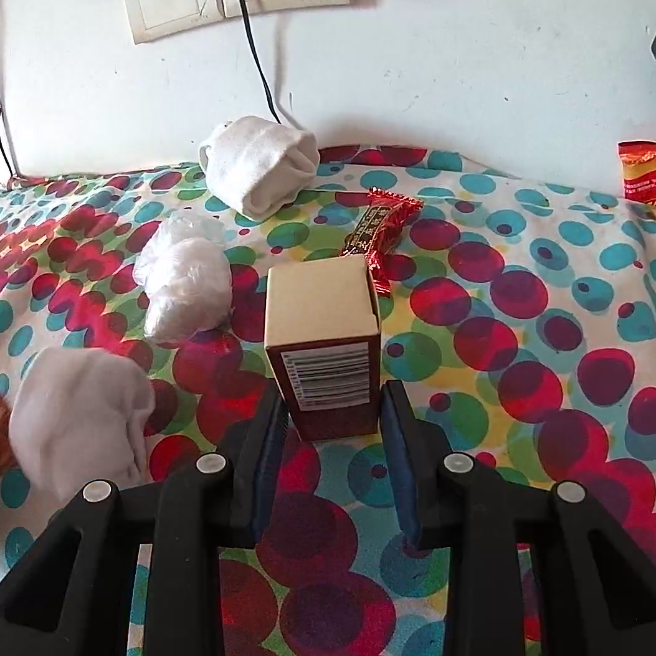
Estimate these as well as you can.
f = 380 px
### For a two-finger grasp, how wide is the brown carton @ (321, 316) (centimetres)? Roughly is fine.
Roughly 3 cm.

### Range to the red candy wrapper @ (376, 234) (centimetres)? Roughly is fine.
Maybe 18 cm.

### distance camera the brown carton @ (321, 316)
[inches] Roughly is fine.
4 in or so.

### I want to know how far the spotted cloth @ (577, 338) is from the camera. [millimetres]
147 mm or so.

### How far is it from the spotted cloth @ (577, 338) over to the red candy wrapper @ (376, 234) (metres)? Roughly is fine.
Approximately 0.11 m.

